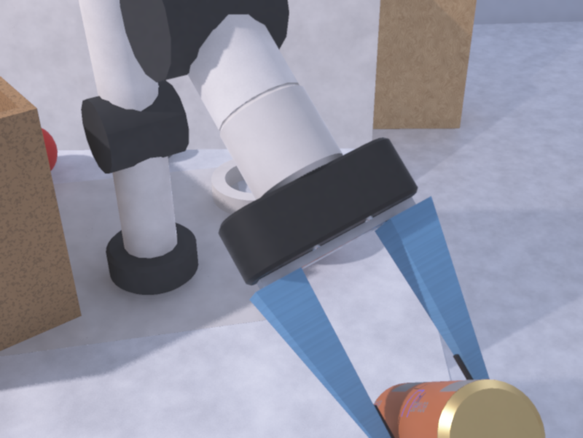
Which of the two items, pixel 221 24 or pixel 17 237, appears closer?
pixel 221 24

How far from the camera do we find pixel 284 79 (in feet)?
1.349

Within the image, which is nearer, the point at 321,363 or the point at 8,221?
the point at 321,363

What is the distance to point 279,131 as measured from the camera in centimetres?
39.9

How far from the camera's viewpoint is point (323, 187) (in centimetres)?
39.8

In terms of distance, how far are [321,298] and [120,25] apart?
1.050 ft

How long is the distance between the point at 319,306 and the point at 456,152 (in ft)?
8.745

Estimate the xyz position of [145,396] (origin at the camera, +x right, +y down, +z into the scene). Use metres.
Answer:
(-0.125, 0.152, 0.629)

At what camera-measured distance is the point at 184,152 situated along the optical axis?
0.996 meters

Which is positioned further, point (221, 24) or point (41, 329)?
point (41, 329)

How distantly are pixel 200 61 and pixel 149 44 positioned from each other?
35mm

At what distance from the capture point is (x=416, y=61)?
2.968 meters

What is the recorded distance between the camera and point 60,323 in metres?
0.706

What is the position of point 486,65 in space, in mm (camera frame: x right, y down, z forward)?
(988, -777, 3730)

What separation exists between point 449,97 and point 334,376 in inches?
110.15

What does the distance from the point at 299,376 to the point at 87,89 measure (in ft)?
2.820

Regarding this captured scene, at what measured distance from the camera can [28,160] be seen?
2.007 feet

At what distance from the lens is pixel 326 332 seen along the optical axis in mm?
394

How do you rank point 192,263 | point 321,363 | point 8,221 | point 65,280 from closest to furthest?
point 321,363
point 8,221
point 65,280
point 192,263

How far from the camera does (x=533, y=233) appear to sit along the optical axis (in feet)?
8.120

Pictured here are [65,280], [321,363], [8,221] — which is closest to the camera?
[321,363]

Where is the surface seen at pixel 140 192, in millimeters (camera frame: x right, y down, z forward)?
(-143, -25, 695)

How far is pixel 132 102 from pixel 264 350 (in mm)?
253
